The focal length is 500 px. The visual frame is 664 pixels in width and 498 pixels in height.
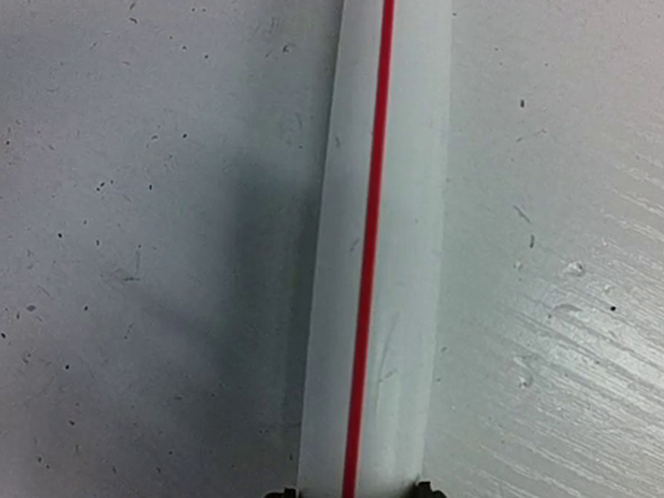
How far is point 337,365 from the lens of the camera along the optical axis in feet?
0.348

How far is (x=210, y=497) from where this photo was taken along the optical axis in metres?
0.116

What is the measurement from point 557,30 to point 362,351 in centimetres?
9.3

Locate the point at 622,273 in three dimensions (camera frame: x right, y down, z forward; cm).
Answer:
(6.5, 0.5, 10.0)

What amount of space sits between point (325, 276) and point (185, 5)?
0.097 m

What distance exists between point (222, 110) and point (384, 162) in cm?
4.8

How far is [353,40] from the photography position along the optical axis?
12.0 cm

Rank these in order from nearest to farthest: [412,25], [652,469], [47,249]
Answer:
1. [652,469]
2. [412,25]
3. [47,249]

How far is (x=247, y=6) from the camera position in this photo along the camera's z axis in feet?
0.435

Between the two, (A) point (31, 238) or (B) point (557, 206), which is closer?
(B) point (557, 206)

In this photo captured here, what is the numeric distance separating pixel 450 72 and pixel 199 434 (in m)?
0.110

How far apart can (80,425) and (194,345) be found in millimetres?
48

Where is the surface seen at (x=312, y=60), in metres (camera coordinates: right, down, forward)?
(-0.006, -0.049, 0.125)

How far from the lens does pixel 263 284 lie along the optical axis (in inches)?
4.71

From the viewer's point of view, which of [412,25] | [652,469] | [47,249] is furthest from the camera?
[47,249]

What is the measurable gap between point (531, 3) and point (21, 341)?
179 mm

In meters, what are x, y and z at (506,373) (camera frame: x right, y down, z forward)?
(0.038, 0.028, 0.103)

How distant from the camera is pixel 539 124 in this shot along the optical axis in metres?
0.109

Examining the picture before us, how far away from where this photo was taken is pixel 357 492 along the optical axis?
95 mm

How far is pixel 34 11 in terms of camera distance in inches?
6.24

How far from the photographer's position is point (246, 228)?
0.403 ft

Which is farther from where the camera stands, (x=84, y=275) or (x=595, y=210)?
(x=84, y=275)
